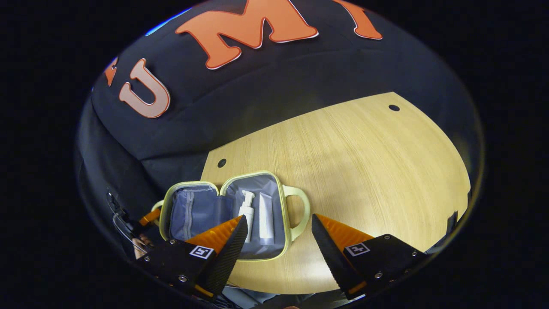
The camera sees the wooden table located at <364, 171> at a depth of 33.6 cm.
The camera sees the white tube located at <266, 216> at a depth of 34.1 cm.
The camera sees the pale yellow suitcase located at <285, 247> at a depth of 23.8 cm.
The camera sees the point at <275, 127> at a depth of 60.9 cm.
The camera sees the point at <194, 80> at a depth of 31.5 cm.
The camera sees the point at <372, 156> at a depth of 34.9 cm.
